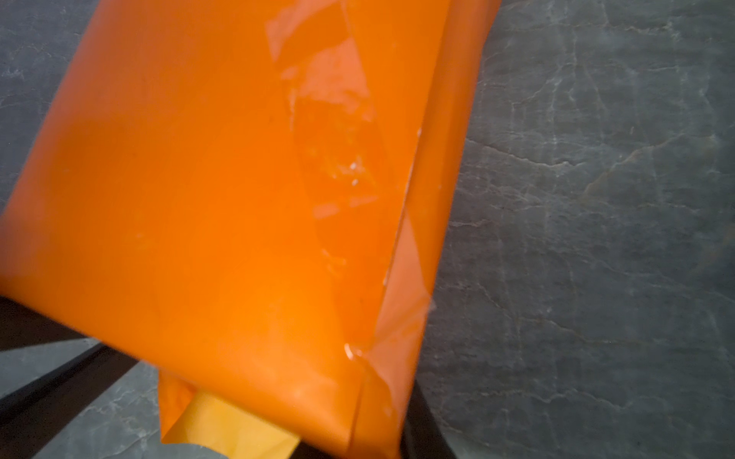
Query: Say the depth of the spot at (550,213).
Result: 12.4 cm
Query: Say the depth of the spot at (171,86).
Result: 6.3 cm
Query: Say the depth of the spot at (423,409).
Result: 6.7 cm
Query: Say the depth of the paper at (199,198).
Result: 5.6 cm
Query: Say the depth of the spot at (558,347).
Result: 11.3 cm
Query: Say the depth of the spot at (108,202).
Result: 6.2 cm
